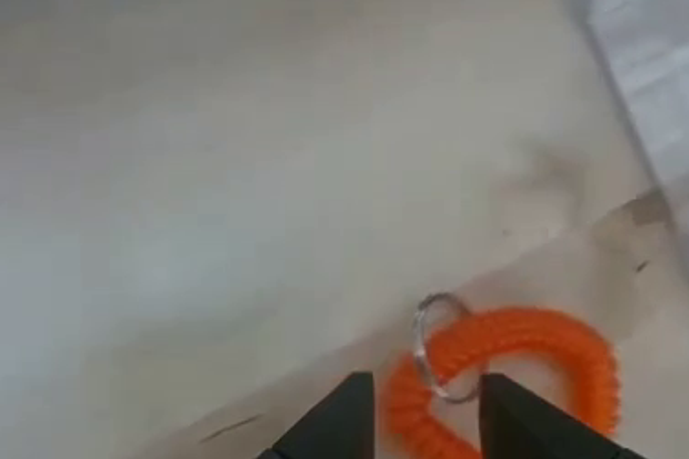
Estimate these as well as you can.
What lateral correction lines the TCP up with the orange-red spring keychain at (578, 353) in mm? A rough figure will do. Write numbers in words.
Thirty-nine millimetres right.
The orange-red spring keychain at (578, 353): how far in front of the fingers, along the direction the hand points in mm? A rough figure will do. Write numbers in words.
Thirty-five millimetres.
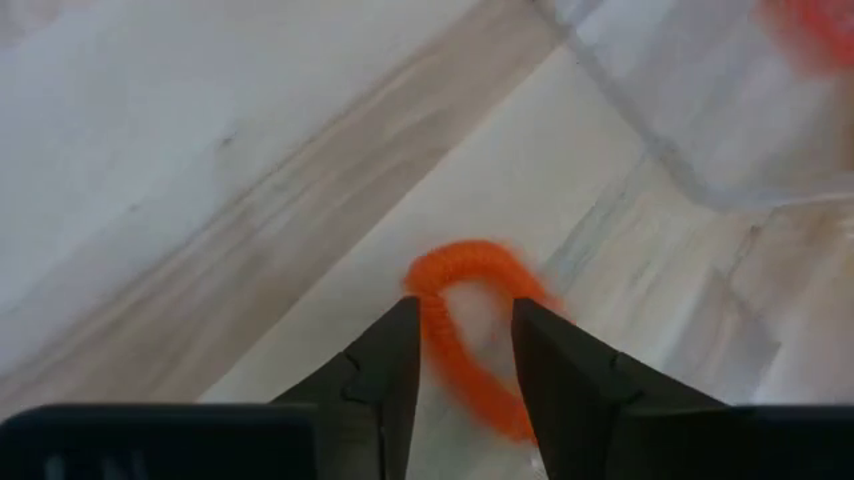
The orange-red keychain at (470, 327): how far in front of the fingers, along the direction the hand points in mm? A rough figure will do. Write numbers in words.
Ten millimetres.
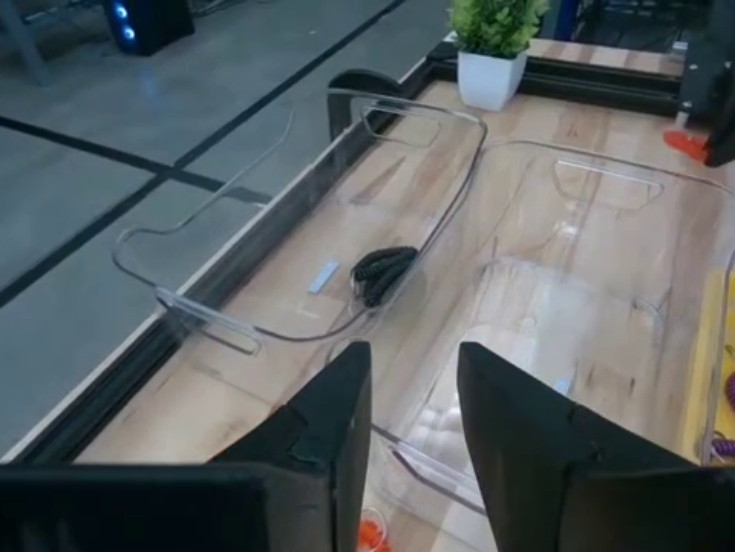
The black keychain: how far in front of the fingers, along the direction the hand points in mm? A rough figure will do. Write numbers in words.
Two hundred eighty-eight millimetres.
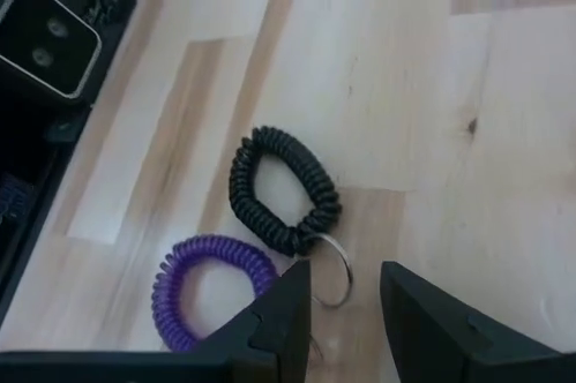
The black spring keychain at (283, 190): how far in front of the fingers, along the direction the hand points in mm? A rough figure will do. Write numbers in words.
Forty-two millimetres.
